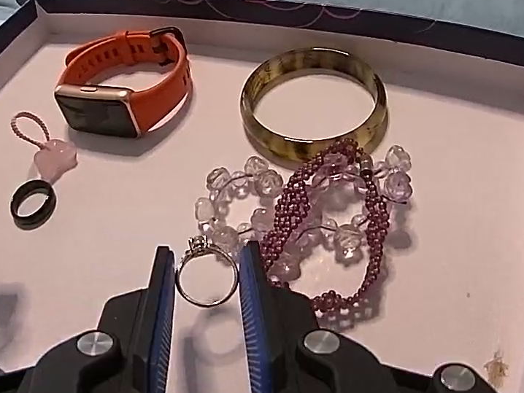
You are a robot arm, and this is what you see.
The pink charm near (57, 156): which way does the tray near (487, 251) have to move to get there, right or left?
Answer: Left.
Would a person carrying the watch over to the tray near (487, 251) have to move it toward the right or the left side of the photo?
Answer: Right.
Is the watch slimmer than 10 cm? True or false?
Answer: True.
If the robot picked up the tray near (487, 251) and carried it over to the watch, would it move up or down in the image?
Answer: Up.
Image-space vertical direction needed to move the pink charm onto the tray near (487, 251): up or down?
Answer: Down.
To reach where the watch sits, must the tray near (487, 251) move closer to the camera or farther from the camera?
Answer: Farther.
